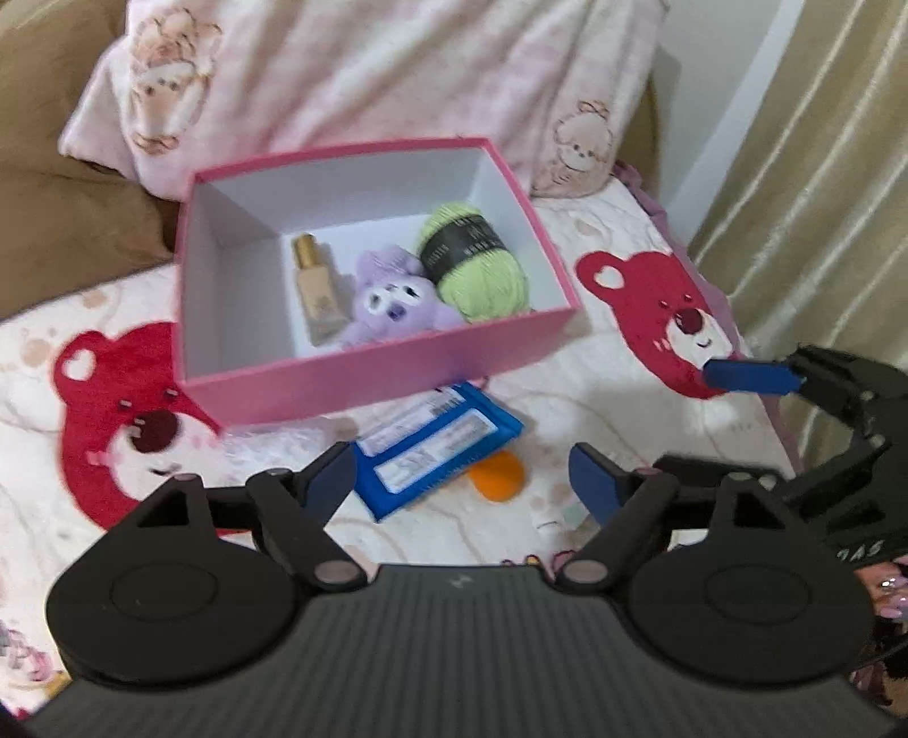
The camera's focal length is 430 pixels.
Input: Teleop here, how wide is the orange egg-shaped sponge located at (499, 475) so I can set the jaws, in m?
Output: approx. 0.043 m
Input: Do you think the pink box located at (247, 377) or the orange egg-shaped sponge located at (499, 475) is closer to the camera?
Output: the pink box
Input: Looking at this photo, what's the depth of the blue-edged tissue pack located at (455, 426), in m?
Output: approx. 0.341 m
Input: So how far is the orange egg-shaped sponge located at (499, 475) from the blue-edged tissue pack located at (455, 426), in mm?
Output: approx. 53 mm
